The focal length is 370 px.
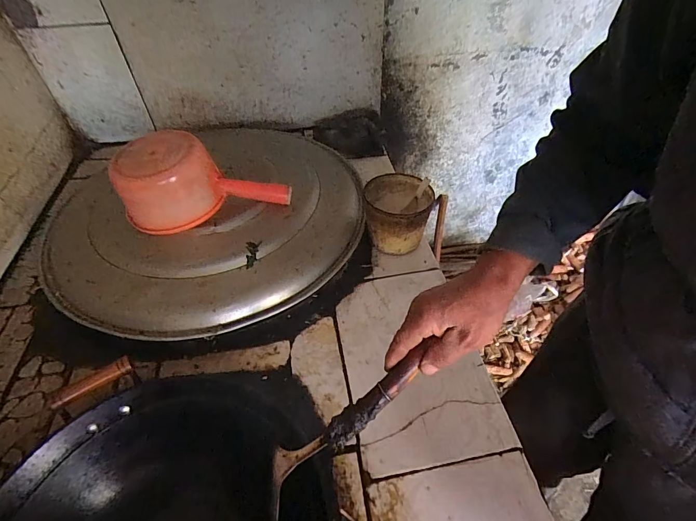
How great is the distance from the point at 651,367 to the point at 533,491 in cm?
19.3

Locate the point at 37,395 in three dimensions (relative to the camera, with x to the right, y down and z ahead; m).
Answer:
(-0.456, 0.198, 0.535)

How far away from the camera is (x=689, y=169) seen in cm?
19.8

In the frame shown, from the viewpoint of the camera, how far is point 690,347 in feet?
0.98

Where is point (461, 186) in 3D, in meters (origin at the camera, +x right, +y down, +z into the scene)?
(0.428, -0.279, 1.377)

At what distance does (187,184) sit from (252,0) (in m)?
0.55

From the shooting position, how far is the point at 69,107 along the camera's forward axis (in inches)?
37.55

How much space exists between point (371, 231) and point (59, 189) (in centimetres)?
79.0

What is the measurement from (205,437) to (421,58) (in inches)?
40.90

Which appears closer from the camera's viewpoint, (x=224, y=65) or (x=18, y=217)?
(x=18, y=217)

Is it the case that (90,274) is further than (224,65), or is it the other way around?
(224,65)

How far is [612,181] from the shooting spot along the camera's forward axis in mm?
375

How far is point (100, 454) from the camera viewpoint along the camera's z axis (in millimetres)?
478

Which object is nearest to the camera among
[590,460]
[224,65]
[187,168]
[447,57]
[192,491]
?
[192,491]

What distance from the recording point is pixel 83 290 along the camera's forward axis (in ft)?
1.91

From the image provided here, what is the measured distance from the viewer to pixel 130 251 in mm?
612

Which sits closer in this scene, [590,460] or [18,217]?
[590,460]

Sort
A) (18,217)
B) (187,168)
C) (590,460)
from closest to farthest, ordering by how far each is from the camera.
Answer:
(187,168)
(590,460)
(18,217)

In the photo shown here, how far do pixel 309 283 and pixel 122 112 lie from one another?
796mm

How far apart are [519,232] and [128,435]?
558 millimetres

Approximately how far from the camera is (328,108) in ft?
3.48

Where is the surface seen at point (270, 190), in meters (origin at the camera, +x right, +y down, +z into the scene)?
(-0.139, -0.126, 0.657)

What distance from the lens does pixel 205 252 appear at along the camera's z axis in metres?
0.60
